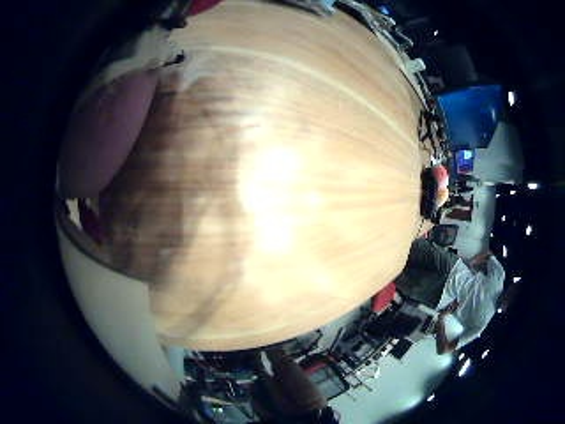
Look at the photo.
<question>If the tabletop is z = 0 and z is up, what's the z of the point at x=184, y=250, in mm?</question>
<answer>roughly 0 millimetres</answer>
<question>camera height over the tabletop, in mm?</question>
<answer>roughly 95 millimetres</answer>
